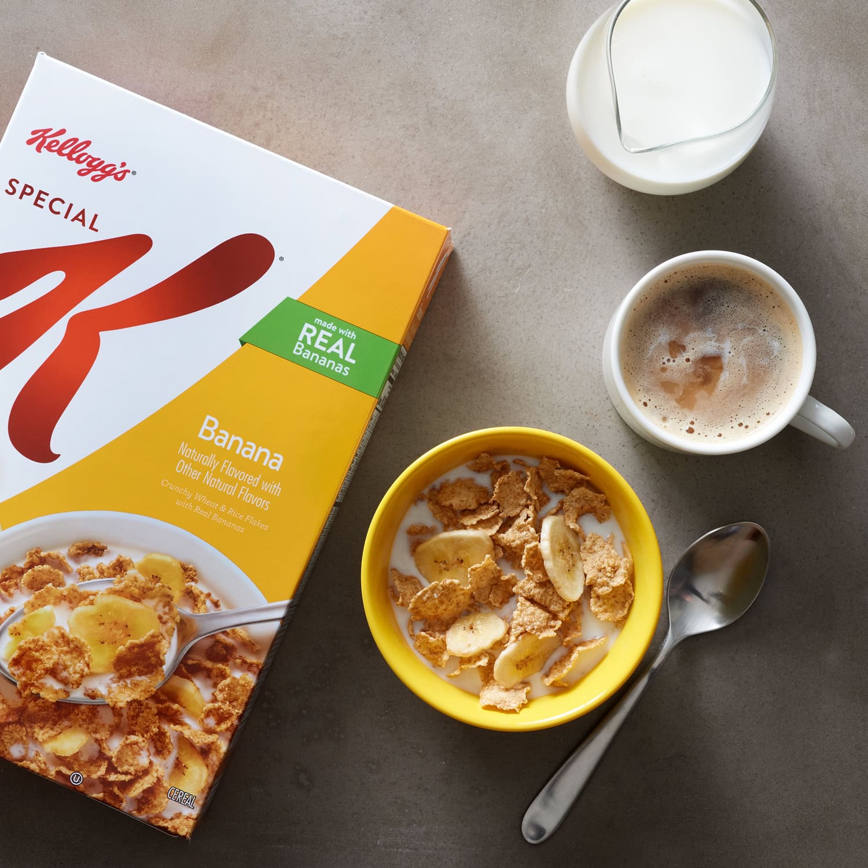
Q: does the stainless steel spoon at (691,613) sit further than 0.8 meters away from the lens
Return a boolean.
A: False
